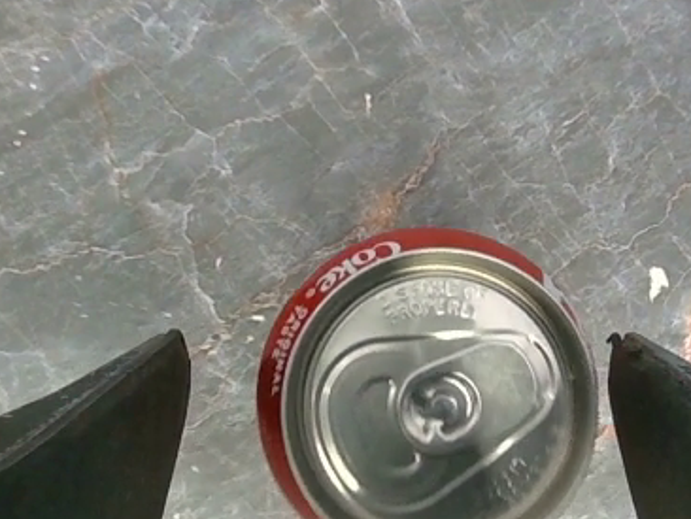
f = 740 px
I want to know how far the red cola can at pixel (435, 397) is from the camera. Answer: 12.3 cm
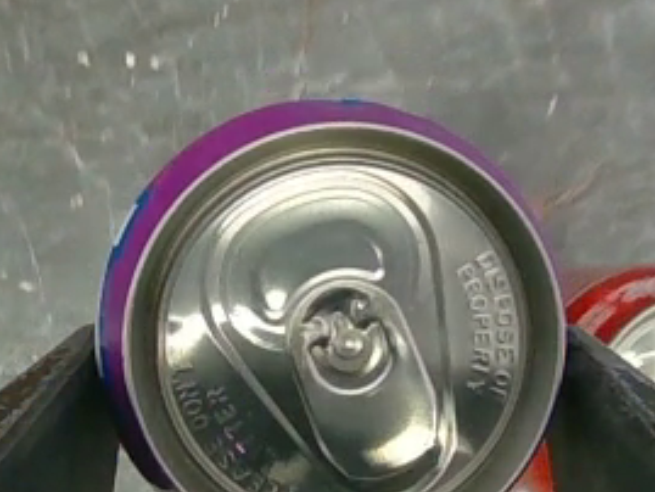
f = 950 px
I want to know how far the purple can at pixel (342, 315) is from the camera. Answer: 11.9 cm
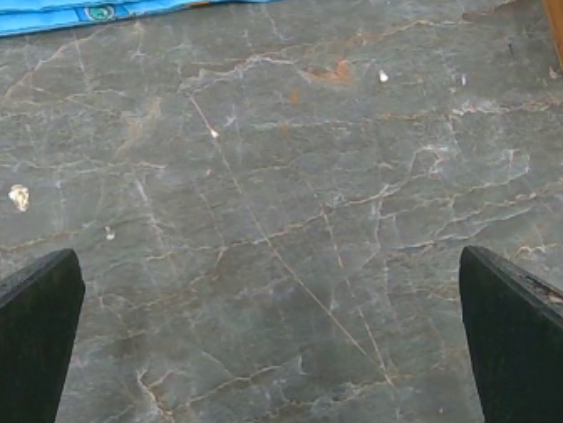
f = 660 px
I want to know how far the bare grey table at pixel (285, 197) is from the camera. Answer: 23.1 cm
